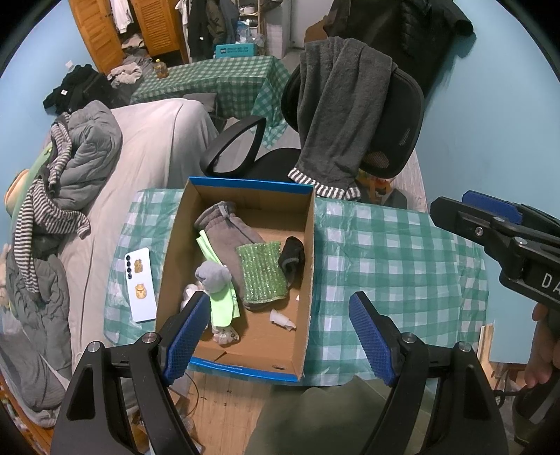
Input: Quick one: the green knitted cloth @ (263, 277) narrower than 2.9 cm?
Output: No
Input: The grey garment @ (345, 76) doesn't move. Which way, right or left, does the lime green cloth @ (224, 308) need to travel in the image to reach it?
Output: Right
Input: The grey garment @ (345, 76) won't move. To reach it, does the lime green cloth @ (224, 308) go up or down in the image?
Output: Up
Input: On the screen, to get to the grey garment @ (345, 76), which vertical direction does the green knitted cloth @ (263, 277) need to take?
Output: Up
